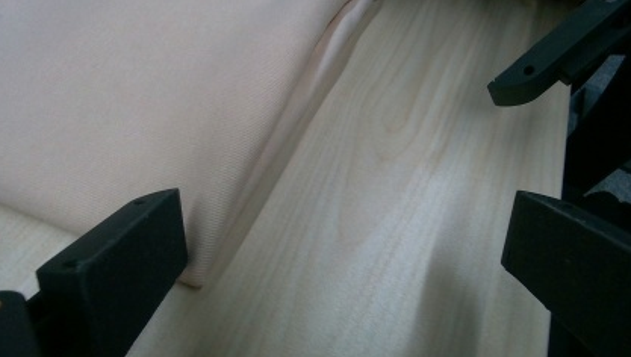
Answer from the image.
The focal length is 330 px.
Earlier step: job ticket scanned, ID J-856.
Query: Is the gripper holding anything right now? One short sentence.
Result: No, the jaws are open and nothing is gripped between them.
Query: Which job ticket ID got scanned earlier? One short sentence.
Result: The scanned job ticket ID was J-856.
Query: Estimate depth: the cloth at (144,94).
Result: 12.1 cm
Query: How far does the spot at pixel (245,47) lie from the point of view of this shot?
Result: 13.1 cm
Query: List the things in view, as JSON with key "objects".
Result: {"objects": ["pale pink fabric item", "light wood-grain surface", "black gripper fingers", "black part at upper right"]}
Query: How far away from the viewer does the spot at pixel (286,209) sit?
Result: 11.1 cm
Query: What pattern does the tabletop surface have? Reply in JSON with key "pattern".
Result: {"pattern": "wood grain"}
